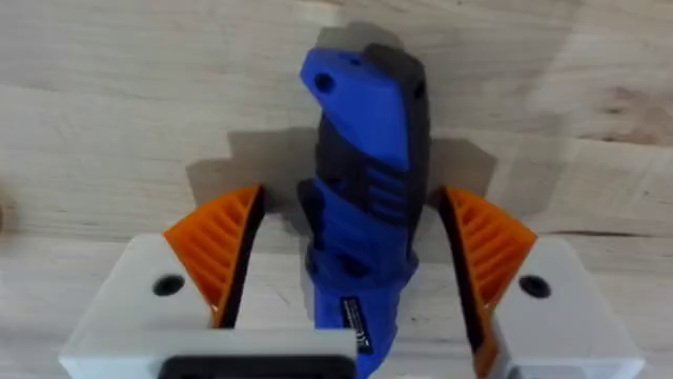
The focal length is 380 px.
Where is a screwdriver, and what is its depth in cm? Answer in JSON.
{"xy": [363, 212], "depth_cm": 16.4}
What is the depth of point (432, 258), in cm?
23.8
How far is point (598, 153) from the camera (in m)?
0.196
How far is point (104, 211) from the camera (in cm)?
21.0
